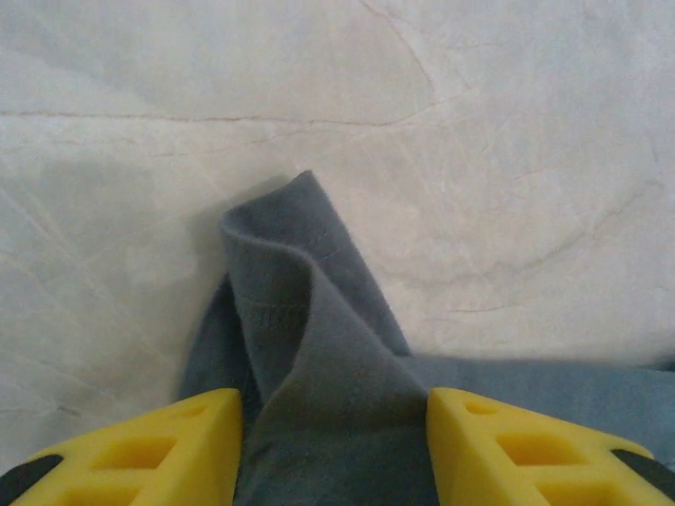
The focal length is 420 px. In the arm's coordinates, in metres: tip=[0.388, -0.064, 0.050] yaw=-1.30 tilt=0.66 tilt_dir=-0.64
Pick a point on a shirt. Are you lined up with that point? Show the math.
Shirt: pixel (316, 316)
Spot straight below the gripper: (335, 411)
Offset right in the picture ≈ -0.004 m
Offset up in the picture ≈ 0.022 m
Picture right, in the arm's axes = (cos(yaw), sin(yaw)) = (cos(-1.30), sin(-1.30)) = (0.267, -0.964)
Picture up, in the arm's axes = (-sin(yaw), cos(yaw)) = (0.964, 0.267)
Move = offset right * picture right + offset up * picture up = -0.004 * (0.267, -0.964) + 0.022 * (0.964, 0.267) = (0.020, 0.010) m
New position = tip + move = (0.388, -0.064) + (0.020, 0.010) = (0.408, -0.054) m
Length of the move = sqrt(0.020^2 + 0.010^2) = 0.022 m
Lined up (within 0.02 m)? 0.022 >= 0.02, so no
